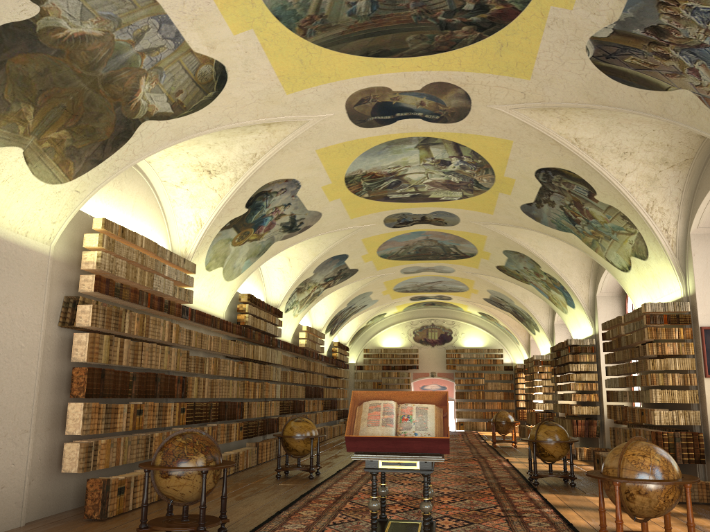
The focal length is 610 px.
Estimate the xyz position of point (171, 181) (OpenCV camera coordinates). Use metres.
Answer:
(-3.98, -2.09, 13.33)

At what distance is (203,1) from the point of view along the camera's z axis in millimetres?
8209

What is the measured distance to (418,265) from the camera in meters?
26.5

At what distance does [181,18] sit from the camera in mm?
8335

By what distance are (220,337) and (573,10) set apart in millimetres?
10809

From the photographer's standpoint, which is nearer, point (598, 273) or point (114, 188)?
point (114, 188)

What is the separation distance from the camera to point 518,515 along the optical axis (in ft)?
32.9

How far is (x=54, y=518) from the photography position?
374 inches

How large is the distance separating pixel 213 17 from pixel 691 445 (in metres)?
11.3

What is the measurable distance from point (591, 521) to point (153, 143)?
31.0 ft

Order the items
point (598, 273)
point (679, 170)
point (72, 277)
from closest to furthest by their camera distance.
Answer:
point (72, 277), point (679, 170), point (598, 273)

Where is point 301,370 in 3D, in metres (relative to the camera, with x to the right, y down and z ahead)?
(-2.23, 3.82, 25.53)

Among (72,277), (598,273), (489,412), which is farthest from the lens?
(489,412)

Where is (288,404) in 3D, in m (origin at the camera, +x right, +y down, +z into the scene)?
(-2.40, 4.55, 22.08)

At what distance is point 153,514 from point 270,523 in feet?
6.93

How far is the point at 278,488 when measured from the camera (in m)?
12.8

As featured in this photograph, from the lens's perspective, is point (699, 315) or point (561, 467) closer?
point (699, 315)

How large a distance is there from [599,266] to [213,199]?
41.4 feet

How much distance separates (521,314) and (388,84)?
2089 centimetres

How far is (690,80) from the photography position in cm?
852

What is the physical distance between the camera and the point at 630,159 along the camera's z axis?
1211cm

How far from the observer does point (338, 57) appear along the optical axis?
33.5 feet

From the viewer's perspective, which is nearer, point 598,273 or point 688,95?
point 688,95
